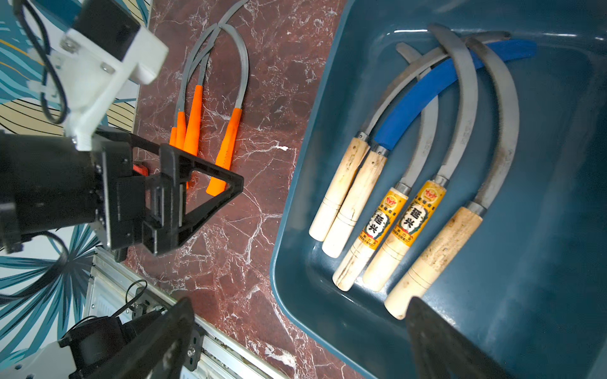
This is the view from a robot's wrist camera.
the spot at pixel (390, 250) or the spot at pixel (309, 71) nearer to camera

the spot at pixel (390, 250)

Tell me the distance from the viewpoint to the spot at pixel (263, 108).

34.5 cm

Checking: how far is the spot at pixel (453, 254) from my camera right now?

20.9 cm

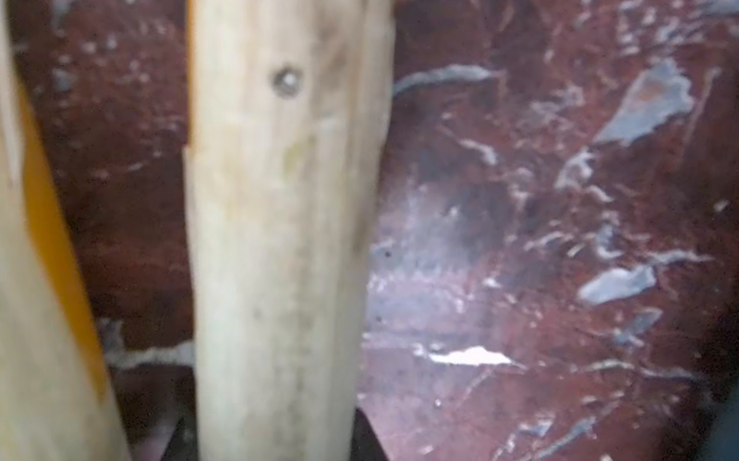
the spot at pixel (177, 88) or the spot at pixel (671, 157) nearer to camera

the spot at pixel (177, 88)

Tell me the distance from the viewpoint to the spot at pixel (502, 213).

8.6 cm

Checking: how far is the spot at pixel (496, 95) from my camera right now?

7.4 cm

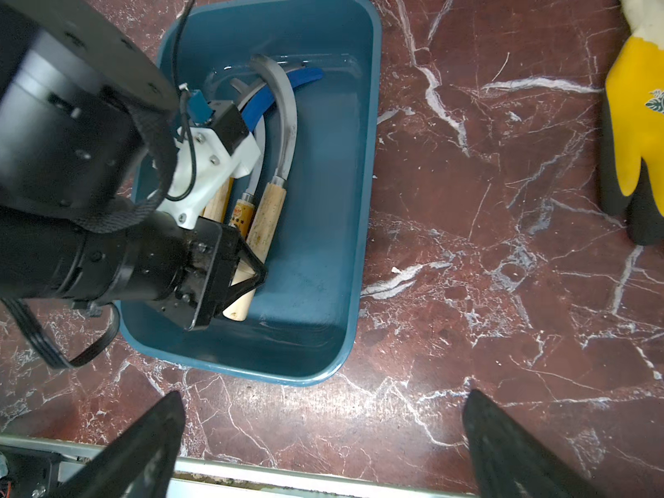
Tell me the distance from the viewpoint to the spot at pixel (318, 91).

34.1 cm

Checking: how far is the spot at pixel (301, 90) from my camera right now?

34.5 cm

